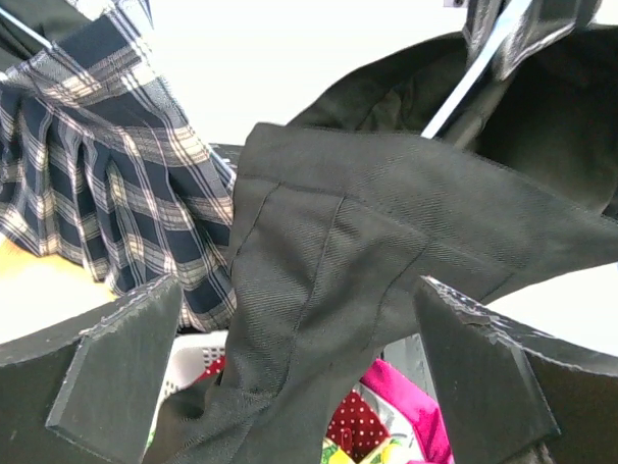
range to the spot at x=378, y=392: 18.2 inches
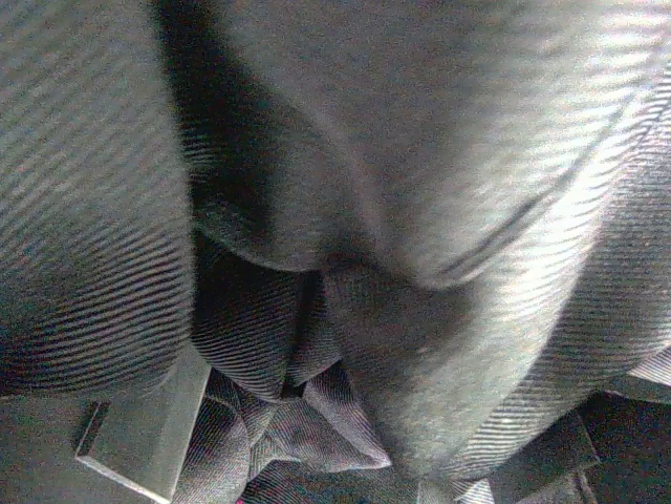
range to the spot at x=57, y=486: 2.8 inches
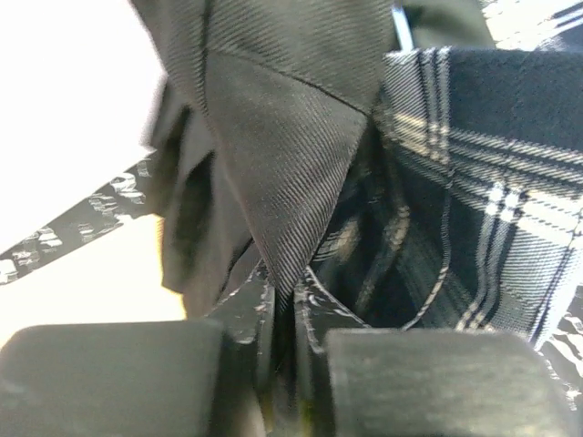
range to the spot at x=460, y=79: 4.6 inches
